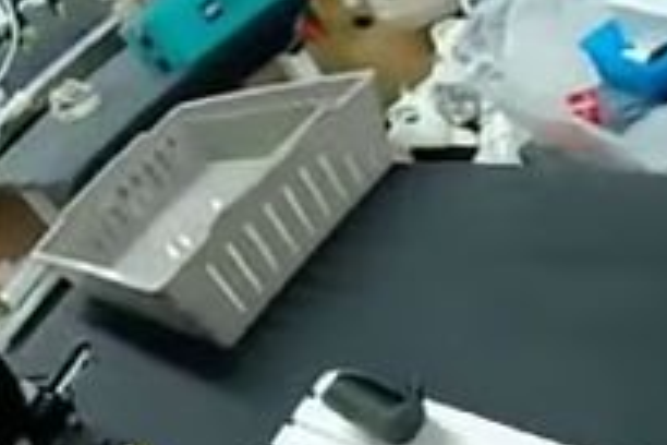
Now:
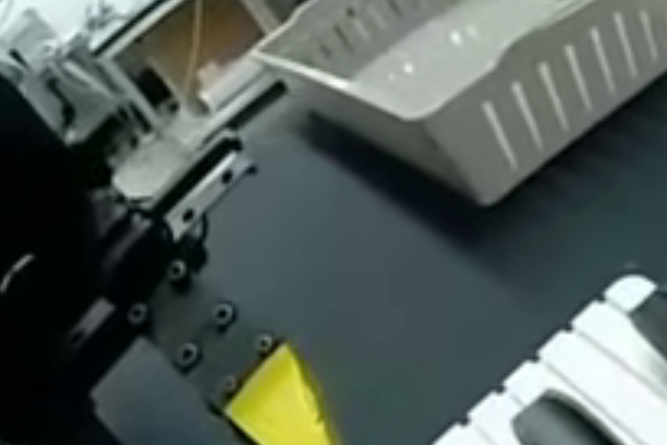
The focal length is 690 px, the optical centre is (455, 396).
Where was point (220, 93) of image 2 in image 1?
[17, 291]
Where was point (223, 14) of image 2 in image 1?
[7, 212]
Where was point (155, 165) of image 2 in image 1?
out of view
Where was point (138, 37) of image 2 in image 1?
out of view
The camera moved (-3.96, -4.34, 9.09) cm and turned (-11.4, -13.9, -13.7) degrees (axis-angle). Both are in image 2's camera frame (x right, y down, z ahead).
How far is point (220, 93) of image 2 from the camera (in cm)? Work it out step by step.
Match in image 1: (17, 291)
Lens distortion: too large to triangulate
Estimated depth ≈ 275.3 cm
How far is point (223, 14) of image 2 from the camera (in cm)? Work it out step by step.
Match in image 1: (7, 212)
Lens distortion: too large to triangulate
Estimated depth ≈ 257.2 cm
